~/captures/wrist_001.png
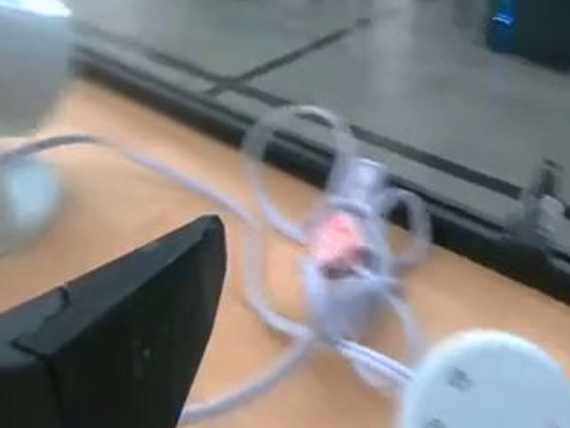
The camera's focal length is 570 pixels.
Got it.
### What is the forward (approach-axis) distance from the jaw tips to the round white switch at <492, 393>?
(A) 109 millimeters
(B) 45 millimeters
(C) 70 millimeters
C

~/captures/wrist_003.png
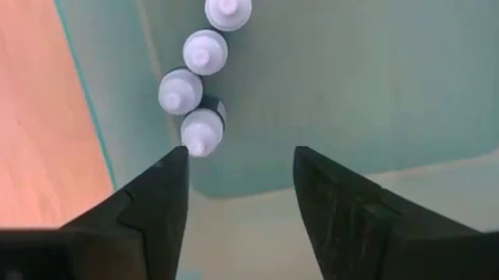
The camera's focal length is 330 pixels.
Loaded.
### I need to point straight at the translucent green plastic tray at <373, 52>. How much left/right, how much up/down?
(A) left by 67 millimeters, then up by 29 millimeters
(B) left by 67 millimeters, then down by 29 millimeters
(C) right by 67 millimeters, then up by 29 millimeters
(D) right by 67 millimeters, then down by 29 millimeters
C

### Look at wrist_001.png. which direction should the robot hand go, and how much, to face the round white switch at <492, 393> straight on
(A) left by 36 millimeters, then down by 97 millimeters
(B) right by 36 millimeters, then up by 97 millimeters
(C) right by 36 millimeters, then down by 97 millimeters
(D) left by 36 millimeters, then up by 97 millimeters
C

